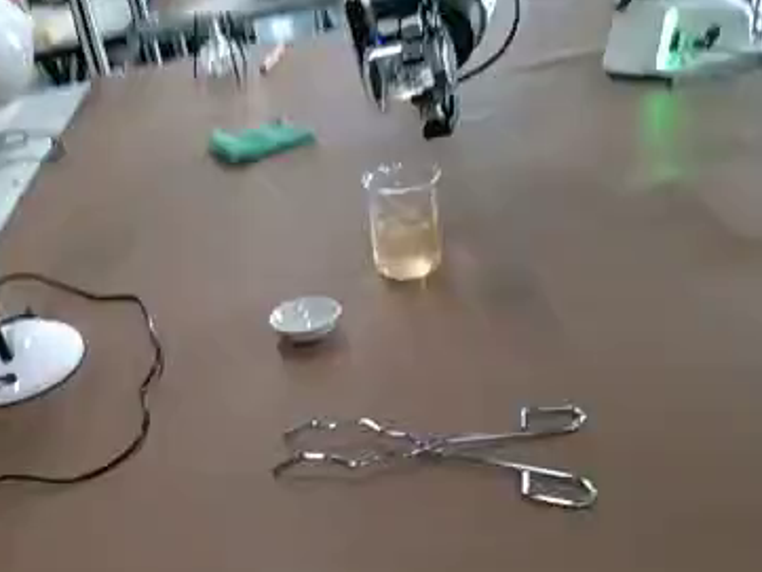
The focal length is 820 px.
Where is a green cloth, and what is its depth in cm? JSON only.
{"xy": [252, 144], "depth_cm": 124.3}
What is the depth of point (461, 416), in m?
0.642
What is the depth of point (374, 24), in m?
0.853
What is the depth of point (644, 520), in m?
0.522
